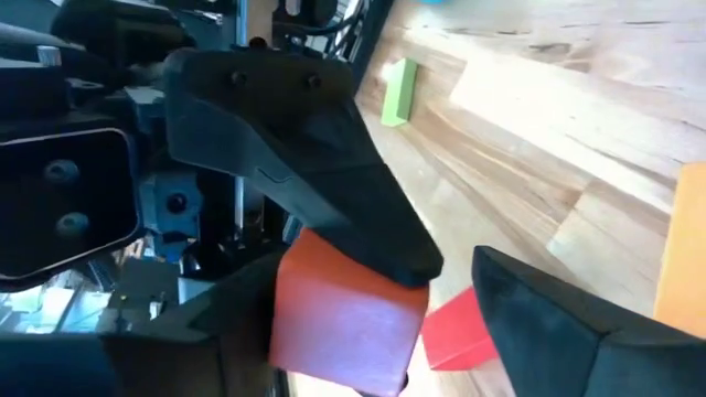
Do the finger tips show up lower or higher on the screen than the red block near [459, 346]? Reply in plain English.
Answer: In the frame, the finger tips appear higher than the red block near [459, 346].
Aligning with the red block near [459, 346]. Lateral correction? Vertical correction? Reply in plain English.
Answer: Relative to where the gripper currently aims, the red block near [459, 346] lies 4.5 centimetres right and 8.1 centimetres down.
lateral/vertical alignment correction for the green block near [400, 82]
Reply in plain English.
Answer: In the plane at right angles to the fingers, the tool must move to align with the green block near [400, 82] by 3.2 centimetres right and 4.6 centimetres up.
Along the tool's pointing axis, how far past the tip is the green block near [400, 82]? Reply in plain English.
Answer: The forward offset of the green block near [400, 82] from the gripper's fingertips along the gripper's pointing direction is 26.3 centimetres.
